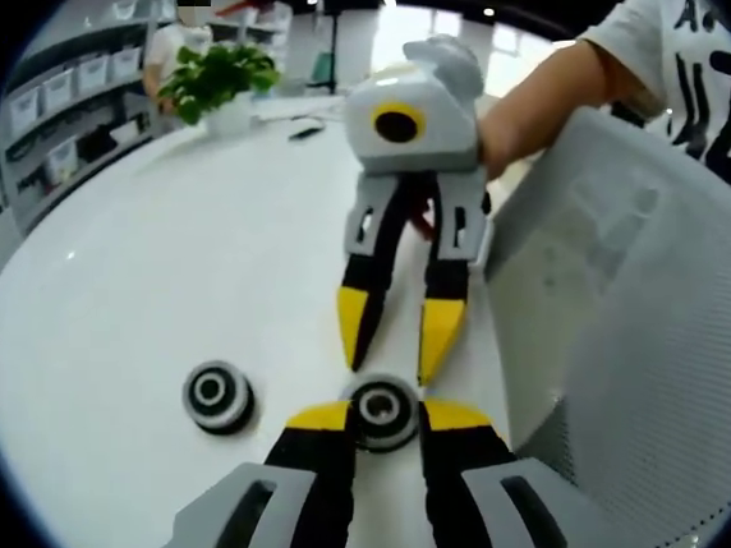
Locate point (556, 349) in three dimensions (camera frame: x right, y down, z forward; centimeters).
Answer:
(13.2, 5.3, 15.1)

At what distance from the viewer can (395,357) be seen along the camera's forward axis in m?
0.168

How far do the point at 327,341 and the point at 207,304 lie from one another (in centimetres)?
10.6

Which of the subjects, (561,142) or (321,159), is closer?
(561,142)

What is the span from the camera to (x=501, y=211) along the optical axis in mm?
256

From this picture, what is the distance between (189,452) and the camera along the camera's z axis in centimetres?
10.7

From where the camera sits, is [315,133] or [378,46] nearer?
[315,133]

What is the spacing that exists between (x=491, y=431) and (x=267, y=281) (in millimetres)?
193

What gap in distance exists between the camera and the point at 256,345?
169 millimetres

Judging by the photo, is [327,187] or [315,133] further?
[315,133]

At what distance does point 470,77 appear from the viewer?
4.42 inches

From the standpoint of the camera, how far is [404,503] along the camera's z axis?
9.9cm

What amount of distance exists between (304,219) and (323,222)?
0.024m

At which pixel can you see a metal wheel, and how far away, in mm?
(385, 409), 127 mm

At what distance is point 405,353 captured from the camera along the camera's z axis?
6.71 inches

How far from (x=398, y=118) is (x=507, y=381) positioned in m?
0.178

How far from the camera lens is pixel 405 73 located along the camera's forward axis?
11.3 centimetres

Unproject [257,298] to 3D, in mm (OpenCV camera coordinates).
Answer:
(-85, 19, 201)
